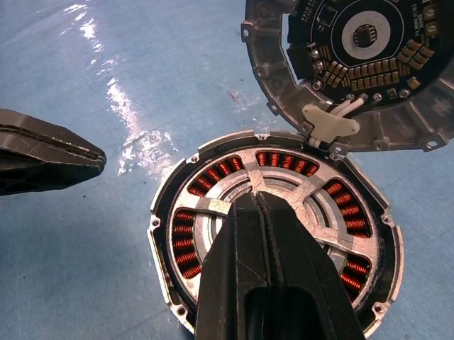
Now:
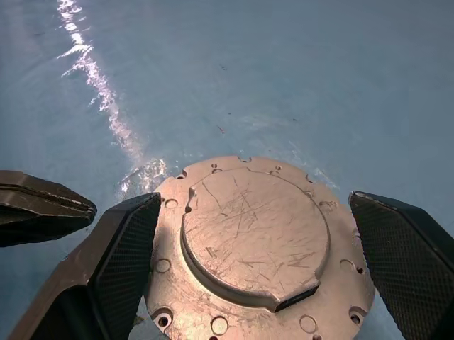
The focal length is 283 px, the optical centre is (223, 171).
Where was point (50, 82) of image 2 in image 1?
[47, 41]
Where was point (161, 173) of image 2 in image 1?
[166, 139]
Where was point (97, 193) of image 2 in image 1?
hidden
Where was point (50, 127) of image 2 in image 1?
[47, 88]
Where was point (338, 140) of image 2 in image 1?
hidden
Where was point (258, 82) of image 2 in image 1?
hidden
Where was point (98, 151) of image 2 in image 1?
[98, 115]
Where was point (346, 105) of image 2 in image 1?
hidden
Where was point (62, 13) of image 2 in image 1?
out of view
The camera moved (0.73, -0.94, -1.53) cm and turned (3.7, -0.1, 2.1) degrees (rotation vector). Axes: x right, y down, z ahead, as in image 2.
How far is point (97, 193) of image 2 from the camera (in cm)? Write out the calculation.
Match in image 1: hidden, so can't triangulate
Depth: about 20.4 cm
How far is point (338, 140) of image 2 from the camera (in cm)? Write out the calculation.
Match in image 1: hidden, so can't triangulate
Depth: about 22.9 cm
